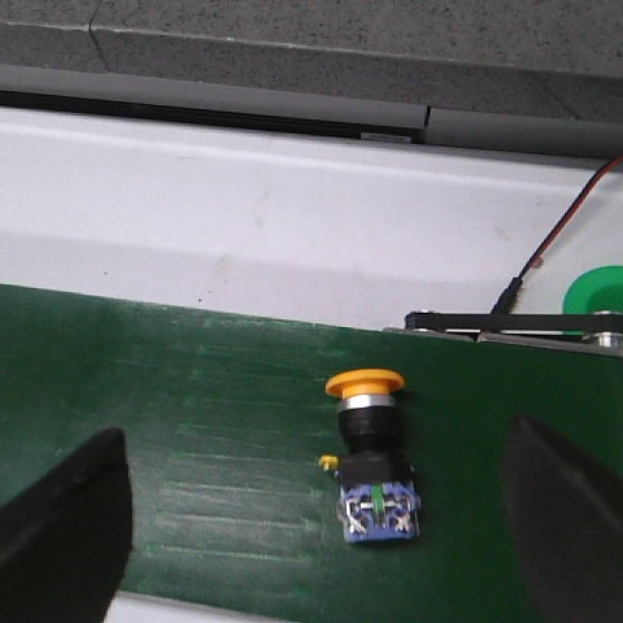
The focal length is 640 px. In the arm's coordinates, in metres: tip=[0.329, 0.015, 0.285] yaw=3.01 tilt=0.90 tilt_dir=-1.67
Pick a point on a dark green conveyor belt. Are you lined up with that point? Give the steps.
Dark green conveyor belt: at (13, 373)
Spot straight below the gripper: (343, 595)
Offset right in the image ~ -0.169 m
Offset up in the image ~ 0.108 m
Image right, in the arm's axes = (cos(yaw), sin(yaw)) = (cos(3.01), sin(3.01)) = (-0.991, 0.131)
Image up, in the arm's axes = (-sin(yaw), cos(yaw)) = (-0.131, -0.991)
Move = offset right * image right + offset up * image up = -0.169 * (-0.991, 0.131) + 0.108 * (-0.131, -0.991) = (0.153, -0.129) m
Goal = tip + move = (0.329, 0.015) + (0.153, -0.129) = (0.482, -0.114) m
Length of the move = sqrt(0.153**2 + (-0.129)**2) = 0.200 m
Lined up (within 0.02 m)? 0.200 >= 0.02, so no
